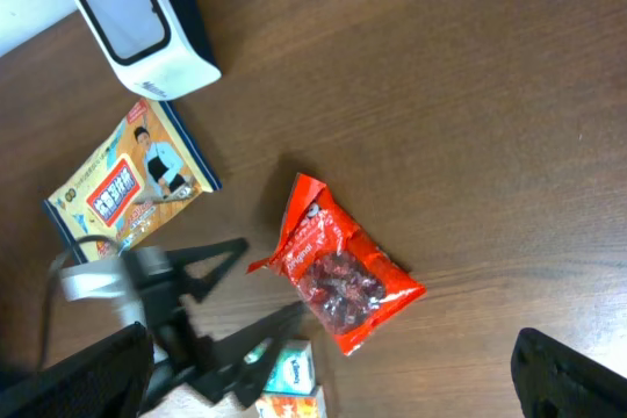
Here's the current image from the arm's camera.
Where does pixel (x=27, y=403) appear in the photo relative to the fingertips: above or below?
Below.
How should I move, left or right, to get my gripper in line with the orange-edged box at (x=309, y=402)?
Left.
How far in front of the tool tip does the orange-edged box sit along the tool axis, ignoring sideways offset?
0.204 m.
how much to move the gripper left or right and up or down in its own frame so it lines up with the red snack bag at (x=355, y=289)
0.022 m right; 0.147 m down.
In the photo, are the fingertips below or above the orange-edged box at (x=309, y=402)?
Above.
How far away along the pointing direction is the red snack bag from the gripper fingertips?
0.220 m.
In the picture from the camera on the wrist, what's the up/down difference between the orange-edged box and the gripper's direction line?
0.280 m down.
